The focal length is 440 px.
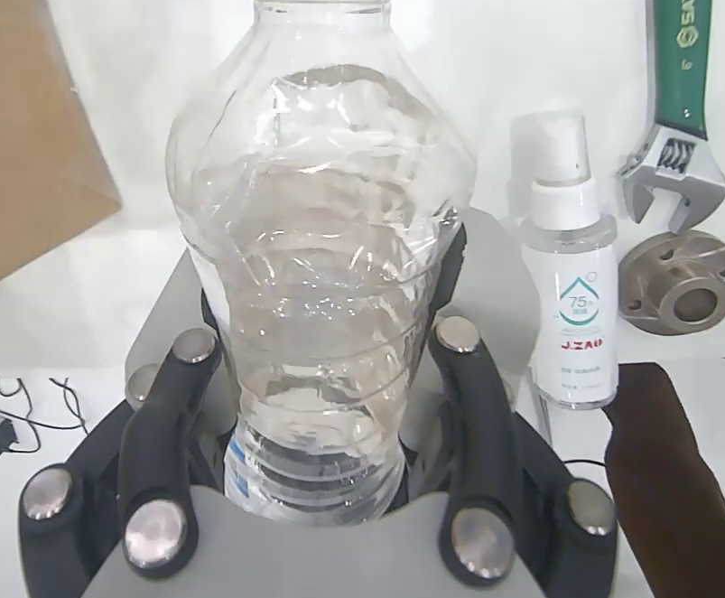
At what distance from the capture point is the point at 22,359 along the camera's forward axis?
0.36m

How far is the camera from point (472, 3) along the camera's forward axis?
0.557ft

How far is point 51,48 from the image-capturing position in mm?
200

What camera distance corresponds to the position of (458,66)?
0.605 feet

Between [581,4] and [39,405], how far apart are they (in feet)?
5.96

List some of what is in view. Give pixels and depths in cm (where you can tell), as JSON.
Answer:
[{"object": "brass flange", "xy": [680, 287], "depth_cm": 20.3}, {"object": "clear plastic bottle", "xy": [317, 213]}, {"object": "small white spray bottle", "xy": [572, 287], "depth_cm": 19.4}, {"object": "green-handled adjustable wrench", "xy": [680, 32], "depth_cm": 15.7}]

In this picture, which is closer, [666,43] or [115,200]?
[666,43]

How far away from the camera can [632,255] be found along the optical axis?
0.22m

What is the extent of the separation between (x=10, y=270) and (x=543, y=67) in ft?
0.86

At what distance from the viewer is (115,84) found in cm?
21.3

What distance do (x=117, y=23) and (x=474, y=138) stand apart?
192 millimetres

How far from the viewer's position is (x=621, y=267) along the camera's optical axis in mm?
220

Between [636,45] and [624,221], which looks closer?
[636,45]

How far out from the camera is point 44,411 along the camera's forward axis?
1444 mm

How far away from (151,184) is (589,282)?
0.24 metres

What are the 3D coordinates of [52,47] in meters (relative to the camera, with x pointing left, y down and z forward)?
(0.168, -0.134, 0.200)

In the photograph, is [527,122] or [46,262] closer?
[527,122]

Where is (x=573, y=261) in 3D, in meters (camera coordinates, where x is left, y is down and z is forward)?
(-0.090, -0.016, 0.189)
